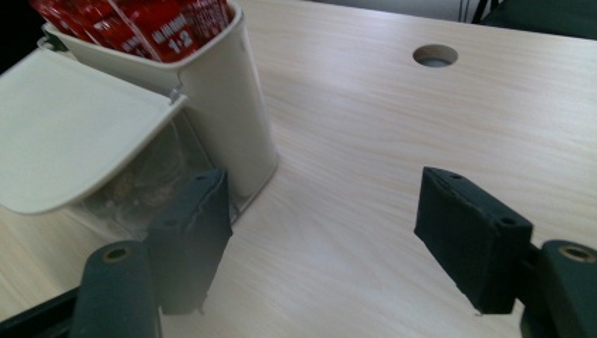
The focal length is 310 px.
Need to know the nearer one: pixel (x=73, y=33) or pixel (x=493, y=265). pixel (x=493, y=265)
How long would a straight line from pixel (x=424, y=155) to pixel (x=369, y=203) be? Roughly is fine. 7 centimetres
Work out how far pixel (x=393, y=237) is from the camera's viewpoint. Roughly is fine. 22 centimetres
